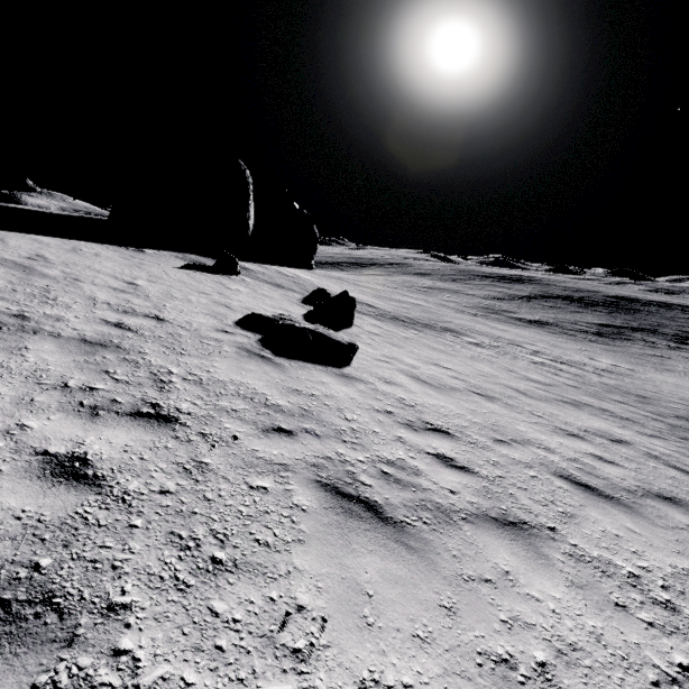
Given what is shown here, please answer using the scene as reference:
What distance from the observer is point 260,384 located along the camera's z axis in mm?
5574

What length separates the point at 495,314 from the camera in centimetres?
3342

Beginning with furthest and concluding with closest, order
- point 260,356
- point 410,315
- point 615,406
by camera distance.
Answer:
1. point 410,315
2. point 615,406
3. point 260,356

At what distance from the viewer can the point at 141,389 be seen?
4366 mm

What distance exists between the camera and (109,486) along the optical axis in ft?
9.16

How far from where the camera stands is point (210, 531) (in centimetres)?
265

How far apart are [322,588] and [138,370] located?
3.76 m

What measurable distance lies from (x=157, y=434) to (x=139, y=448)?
0.28 m

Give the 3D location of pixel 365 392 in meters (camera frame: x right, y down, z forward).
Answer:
(0.40, 0.90, 6.77)

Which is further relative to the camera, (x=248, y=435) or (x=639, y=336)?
(x=639, y=336)

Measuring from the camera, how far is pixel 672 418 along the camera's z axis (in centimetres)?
1281

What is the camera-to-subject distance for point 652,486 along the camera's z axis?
6.26 meters

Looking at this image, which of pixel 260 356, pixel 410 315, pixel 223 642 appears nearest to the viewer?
pixel 223 642

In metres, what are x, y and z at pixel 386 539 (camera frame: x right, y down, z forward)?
(0.36, 1.67, 3.09)

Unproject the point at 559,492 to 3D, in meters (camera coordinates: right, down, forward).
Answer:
(3.05, 2.09, 5.04)

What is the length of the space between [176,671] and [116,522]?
110cm

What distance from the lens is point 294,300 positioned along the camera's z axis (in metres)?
16.3

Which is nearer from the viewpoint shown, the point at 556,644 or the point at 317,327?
the point at 556,644

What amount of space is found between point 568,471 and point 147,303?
9065 millimetres

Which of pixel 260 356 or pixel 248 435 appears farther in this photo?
pixel 260 356

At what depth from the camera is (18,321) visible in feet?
17.3

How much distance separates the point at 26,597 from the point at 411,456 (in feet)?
12.5

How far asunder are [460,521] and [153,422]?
10.9 feet
